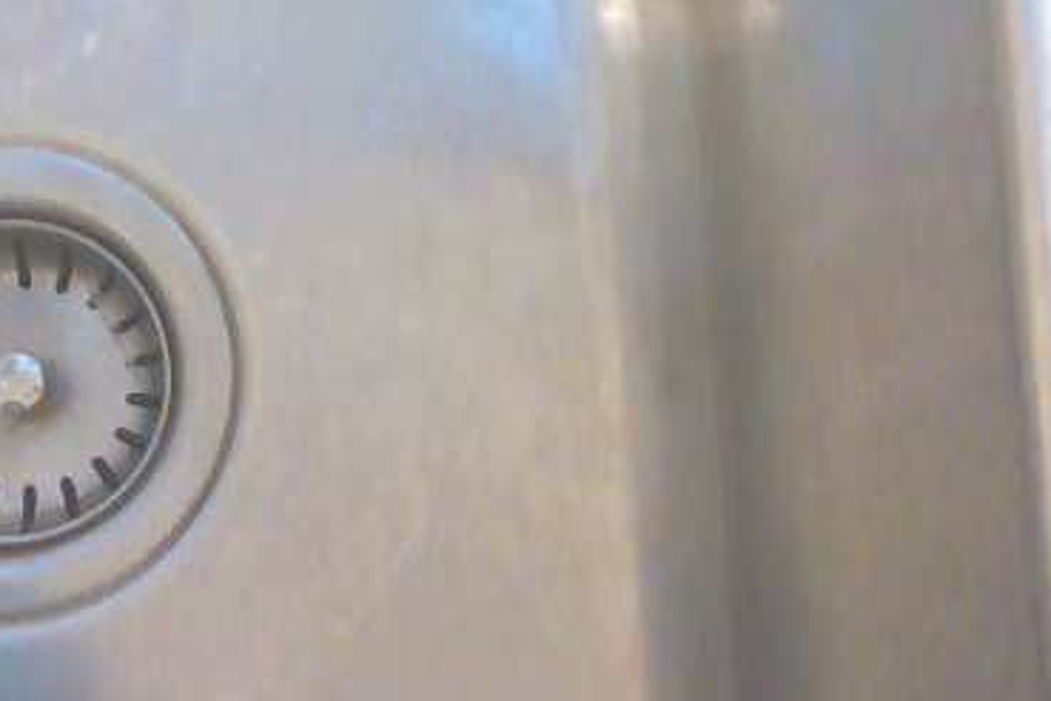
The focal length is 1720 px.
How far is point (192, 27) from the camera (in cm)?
34.1
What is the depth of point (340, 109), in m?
0.340
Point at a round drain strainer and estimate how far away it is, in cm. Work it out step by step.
Position in the image: (9, 349)
Edges: (7, 220), (7, 545)
Size in pixels = 545 − 220 = 325 px
Real size ≈ 6.3 cm
Distance = focal length × real size ÷ size in pixels = 1720 × 6.3 ÷ 325 = 33.3 cm
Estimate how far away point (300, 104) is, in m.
0.340
